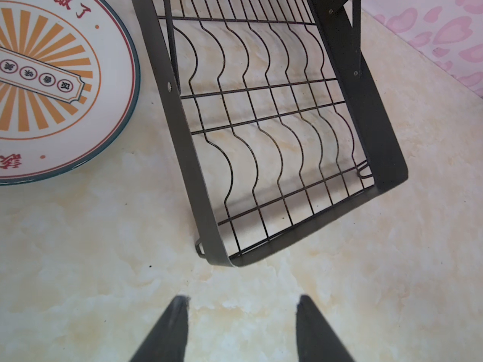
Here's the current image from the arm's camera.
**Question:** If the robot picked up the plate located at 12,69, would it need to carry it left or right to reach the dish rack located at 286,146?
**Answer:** right

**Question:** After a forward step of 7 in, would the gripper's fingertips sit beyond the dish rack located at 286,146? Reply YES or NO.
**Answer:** NO

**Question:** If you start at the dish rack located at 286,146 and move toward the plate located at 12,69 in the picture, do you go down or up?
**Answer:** up

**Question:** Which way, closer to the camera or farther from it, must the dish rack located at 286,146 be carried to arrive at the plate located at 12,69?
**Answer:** closer

